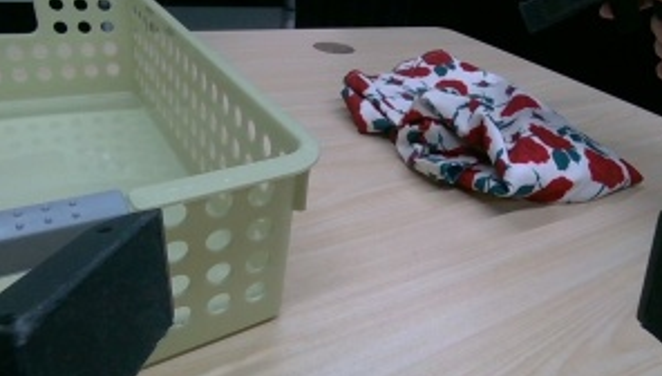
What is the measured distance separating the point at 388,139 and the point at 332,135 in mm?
44

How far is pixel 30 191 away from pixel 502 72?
0.491 meters

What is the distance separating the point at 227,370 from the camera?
0.617ft

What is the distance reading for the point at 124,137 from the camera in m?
0.337

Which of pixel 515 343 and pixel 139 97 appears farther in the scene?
pixel 139 97

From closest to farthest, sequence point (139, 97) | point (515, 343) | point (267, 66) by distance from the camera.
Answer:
point (515, 343) < point (139, 97) < point (267, 66)

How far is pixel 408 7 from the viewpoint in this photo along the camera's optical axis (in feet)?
5.683

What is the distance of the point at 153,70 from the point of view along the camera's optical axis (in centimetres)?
33.6

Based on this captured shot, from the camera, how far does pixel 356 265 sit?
248 millimetres

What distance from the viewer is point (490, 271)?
252mm

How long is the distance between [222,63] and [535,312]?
192 millimetres

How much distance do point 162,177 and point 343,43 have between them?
0.370 meters

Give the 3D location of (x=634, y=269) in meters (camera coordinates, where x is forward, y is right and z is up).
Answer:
(0.263, 0.172, -0.046)

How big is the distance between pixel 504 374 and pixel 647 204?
8.37 inches

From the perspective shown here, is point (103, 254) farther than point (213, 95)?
No

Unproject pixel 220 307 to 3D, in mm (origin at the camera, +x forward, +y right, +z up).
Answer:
(190, -42, -46)

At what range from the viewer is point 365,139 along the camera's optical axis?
37.6cm

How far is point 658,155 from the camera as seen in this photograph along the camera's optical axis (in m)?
0.407

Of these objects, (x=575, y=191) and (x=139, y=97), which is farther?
(x=139, y=97)

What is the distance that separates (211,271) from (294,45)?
0.442m

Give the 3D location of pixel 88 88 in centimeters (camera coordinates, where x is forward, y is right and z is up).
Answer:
(38.1, -18.4, 7.6)

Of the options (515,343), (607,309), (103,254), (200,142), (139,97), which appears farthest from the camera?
(139,97)

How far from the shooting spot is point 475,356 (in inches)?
7.97
